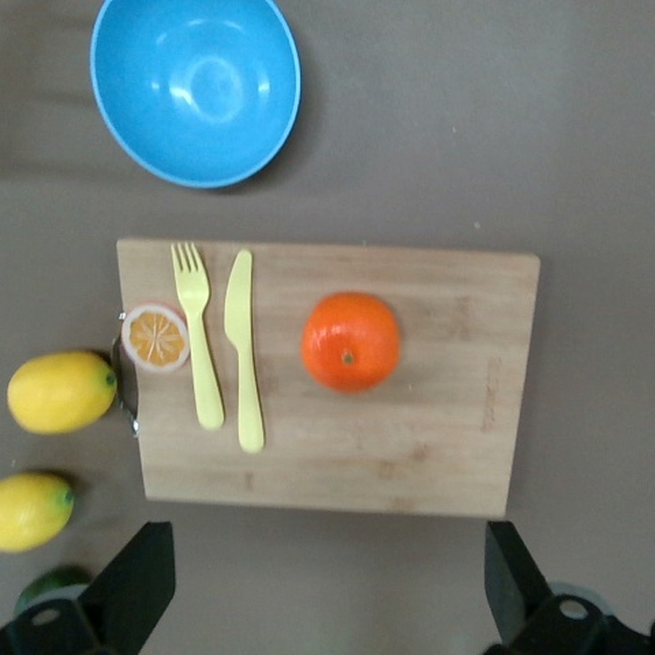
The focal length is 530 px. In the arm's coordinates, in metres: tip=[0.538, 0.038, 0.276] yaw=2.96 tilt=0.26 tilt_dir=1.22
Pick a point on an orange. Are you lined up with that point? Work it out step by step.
Orange: at (350, 348)
Where the gripper would land: (363, 311)
Offset right in the picture ~ -0.009 m
Offset up in the picture ~ -0.022 m
Picture right, in the arm's axes = (cos(yaw), sin(yaw)) = (cos(2.96), sin(2.96)) = (-0.984, 0.181)
Picture up, in the arm's axes = (-sin(yaw), cos(yaw)) = (-0.181, -0.984)
Move = offset right * picture right + offset up * picture up = -0.009 * (-0.984, 0.181) + (-0.022) * (-0.181, -0.984) = (0.013, 0.020) m
Target = tip + move = (0.538, 0.038) + (0.013, 0.020) = (0.551, 0.058) m
Distance to move = sqrt(0.013**2 + 0.020**2) = 0.024 m
Lined up (within 0.02 m)? 0.024 >= 0.02, so no
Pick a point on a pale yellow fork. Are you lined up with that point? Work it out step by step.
Pale yellow fork: at (191, 280)
Where the gripper would land: (363, 311)
Offset right in the picture ~ -0.136 m
Offset up in the picture ~ 0.016 m
Picture right, in the arm's axes = (cos(yaw), sin(yaw)) = (cos(2.96), sin(2.96)) = (-0.984, 0.181)
Picture up, in the arm's axes = (-sin(yaw), cos(yaw)) = (-0.181, -0.984)
Move = offset right * picture right + offset up * picture up = -0.136 * (-0.984, 0.181) + 0.016 * (-0.181, -0.984) = (0.131, -0.040) m
Target = tip + move = (0.538, 0.038) + (0.131, -0.040) = (0.669, -0.002) m
Distance to move = sqrt(0.131**2 + (-0.040)**2) = 0.137 m
Lined up (within 0.02 m)? 0.137 >= 0.02, so no
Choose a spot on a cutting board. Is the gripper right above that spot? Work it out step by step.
Cutting board: at (422, 444)
Where the gripper would land: (363, 311)
Offset right in the picture ~ 0.047 m
Offset up in the picture ~ -0.132 m
Picture right, in the arm's axes = (cos(yaw), sin(yaw)) = (cos(2.96), sin(2.96)) = (-0.984, 0.181)
Picture up, in the arm's axes = (-sin(yaw), cos(yaw)) = (-0.181, -0.984)
Move = offset right * picture right + offset up * picture up = 0.047 * (-0.984, 0.181) + (-0.132) * (-0.181, -0.984) = (-0.022, 0.138) m
Target = tip + move = (0.538, 0.038) + (-0.022, 0.138) = (0.516, 0.176) m
Distance to move = sqrt((-0.022)**2 + 0.138**2) = 0.140 m
Lined up (within 0.02 m)? 0.140 >= 0.02, so no
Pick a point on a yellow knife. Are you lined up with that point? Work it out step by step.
Yellow knife: at (238, 306)
Where the gripper would land: (363, 311)
Offset right in the picture ~ -0.102 m
Offset up in the picture ~ -0.007 m
Picture right, in the arm's axes = (cos(yaw), sin(yaw)) = (cos(2.96), sin(2.96)) = (-0.984, 0.181)
Picture up, in the arm's axes = (-sin(yaw), cos(yaw)) = (-0.181, -0.984)
Move = offset right * picture right + offset up * picture up = -0.102 * (-0.984, 0.181) + (-0.007) * (-0.181, -0.984) = (0.102, -0.012) m
Target = tip + move = (0.538, 0.038) + (0.102, -0.012) = (0.640, 0.026) m
Distance to move = sqrt(0.102**2 + (-0.012)**2) = 0.103 m
Lined up (within 0.02 m)? 0.103 >= 0.02, so no
